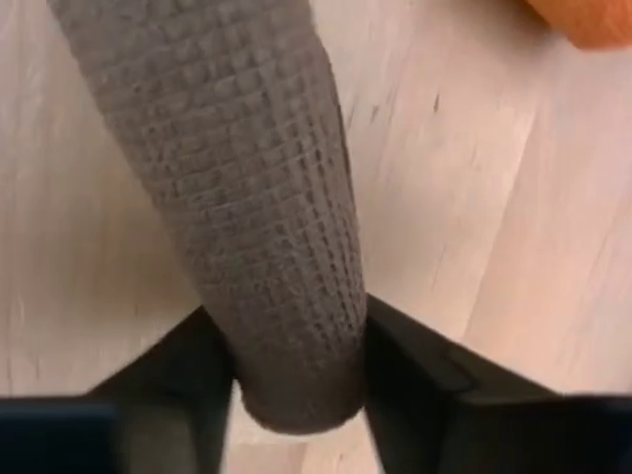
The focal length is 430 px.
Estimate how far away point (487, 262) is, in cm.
12.9
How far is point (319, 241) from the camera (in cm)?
6.8
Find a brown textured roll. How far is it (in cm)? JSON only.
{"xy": [208, 74], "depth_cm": 5.3}
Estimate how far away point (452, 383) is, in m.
0.061
